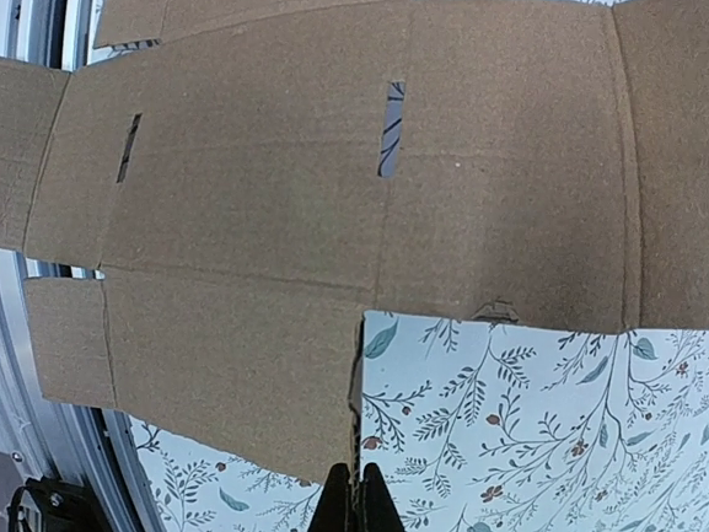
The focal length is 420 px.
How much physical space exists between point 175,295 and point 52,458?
254 millimetres

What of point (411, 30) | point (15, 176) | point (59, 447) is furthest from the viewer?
point (59, 447)

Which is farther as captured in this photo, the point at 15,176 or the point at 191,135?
the point at 15,176

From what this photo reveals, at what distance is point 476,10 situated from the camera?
3.99 inches

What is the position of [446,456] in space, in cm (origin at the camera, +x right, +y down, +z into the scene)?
(6.2, 12.8, 25.8)

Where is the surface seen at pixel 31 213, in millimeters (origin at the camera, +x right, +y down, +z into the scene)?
(-153, -25, 157)

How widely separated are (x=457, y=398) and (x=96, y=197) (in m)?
0.22

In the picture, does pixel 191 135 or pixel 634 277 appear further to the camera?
pixel 191 135

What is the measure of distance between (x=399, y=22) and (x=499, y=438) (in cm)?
25.3

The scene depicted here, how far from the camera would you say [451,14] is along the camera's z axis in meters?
0.10

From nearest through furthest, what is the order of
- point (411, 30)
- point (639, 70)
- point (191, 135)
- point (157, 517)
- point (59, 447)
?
point (639, 70), point (411, 30), point (191, 135), point (59, 447), point (157, 517)

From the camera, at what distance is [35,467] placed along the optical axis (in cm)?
24.1

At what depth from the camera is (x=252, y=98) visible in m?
0.12

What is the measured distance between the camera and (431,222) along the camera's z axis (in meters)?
0.10

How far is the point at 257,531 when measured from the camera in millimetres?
274

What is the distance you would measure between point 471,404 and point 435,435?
0.03 meters

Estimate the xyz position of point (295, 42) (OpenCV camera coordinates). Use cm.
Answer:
(-1.9, -7.2, 12.1)

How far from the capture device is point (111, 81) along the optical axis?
0.483ft

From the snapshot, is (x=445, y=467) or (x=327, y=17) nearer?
(x=327, y=17)

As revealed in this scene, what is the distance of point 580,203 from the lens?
0.09 meters

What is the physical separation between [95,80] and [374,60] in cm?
13.1

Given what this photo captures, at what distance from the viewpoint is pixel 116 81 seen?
14.6cm

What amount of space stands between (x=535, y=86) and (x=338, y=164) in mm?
56
